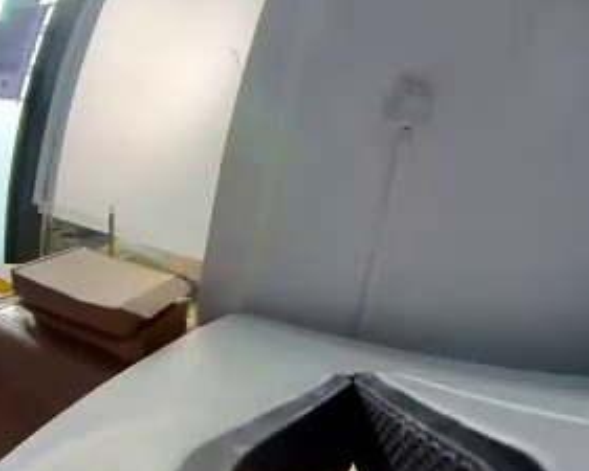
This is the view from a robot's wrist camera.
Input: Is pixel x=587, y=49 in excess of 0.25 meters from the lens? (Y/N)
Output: Y
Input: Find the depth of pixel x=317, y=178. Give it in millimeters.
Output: 655 millimeters
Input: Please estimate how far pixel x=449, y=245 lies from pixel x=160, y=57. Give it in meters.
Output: 1.072 meters
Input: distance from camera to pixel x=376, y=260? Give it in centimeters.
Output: 65.3 centimeters
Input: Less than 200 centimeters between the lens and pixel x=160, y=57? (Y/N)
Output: Y
